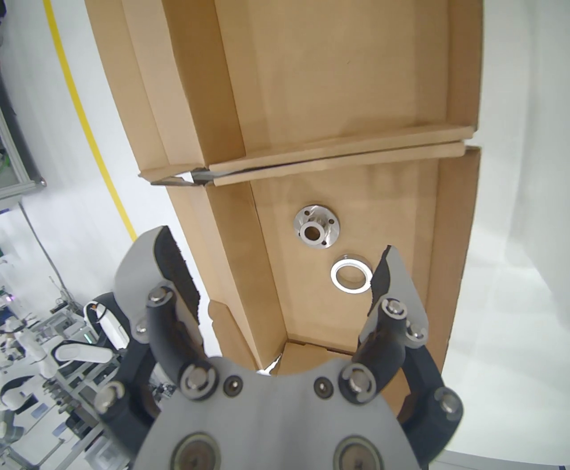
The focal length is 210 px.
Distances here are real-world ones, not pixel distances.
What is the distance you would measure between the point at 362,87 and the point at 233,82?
0.446ft

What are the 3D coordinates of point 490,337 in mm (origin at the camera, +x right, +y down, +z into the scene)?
(248, 116, 229)

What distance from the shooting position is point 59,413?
2.701 metres

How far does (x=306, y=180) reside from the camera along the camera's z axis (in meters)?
0.239

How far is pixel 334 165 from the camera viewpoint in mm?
161

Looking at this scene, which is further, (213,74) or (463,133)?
(213,74)

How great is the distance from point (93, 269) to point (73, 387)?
172.9 cm

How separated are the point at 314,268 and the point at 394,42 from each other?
0.241m

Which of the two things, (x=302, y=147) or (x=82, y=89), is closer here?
(x=302, y=147)

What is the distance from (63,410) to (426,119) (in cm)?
492.1

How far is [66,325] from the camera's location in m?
2.907

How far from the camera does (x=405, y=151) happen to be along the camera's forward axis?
138 mm

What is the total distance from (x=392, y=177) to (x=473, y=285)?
147mm

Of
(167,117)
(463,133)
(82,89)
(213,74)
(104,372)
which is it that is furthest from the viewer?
(104,372)

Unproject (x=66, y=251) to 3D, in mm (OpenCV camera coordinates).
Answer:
(-2525, 164, 2399)

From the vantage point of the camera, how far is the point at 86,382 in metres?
2.459

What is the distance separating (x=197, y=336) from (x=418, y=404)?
76mm

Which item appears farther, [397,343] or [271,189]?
[271,189]

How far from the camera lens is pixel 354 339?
0.313 meters

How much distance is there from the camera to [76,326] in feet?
9.042

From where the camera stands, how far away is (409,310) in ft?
0.257

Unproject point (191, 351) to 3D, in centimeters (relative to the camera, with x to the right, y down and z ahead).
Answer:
(-2.8, 3.7, 6.7)

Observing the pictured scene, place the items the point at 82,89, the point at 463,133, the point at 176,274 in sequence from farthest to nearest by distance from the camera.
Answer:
the point at 82,89
the point at 463,133
the point at 176,274
